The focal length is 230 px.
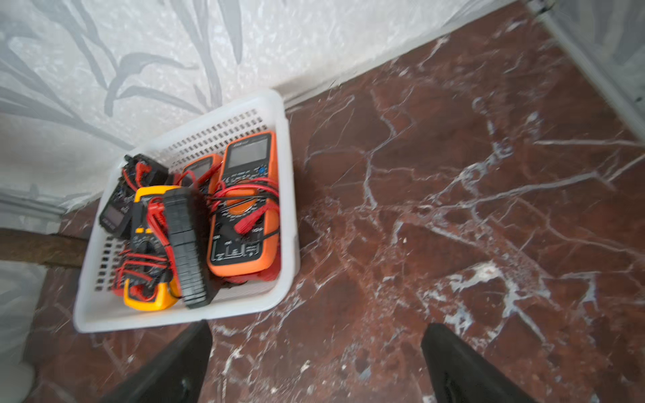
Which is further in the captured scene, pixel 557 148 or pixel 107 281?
pixel 107 281

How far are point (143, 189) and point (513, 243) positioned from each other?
0.444 metres

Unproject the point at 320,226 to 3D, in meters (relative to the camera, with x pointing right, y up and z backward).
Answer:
(0.008, -0.034, -0.335)

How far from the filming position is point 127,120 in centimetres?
45.4

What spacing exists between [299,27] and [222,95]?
186 mm

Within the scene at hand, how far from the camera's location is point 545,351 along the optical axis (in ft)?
0.695

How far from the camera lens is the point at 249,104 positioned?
0.323m

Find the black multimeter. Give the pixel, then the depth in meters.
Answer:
(185, 251), 0.231 meters

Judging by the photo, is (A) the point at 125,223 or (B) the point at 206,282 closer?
(B) the point at 206,282

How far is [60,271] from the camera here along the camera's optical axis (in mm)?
558

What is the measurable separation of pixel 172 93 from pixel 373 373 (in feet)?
1.712

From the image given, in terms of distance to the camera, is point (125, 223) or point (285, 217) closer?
point (285, 217)

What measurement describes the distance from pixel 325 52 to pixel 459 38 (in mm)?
209

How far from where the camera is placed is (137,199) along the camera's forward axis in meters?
0.295

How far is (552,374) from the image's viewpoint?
0.675ft

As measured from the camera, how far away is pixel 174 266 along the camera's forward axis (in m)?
0.244

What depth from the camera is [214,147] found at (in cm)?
38.1

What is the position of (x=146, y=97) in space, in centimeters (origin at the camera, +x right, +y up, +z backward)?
(-31.1, 18.1, -41.9)
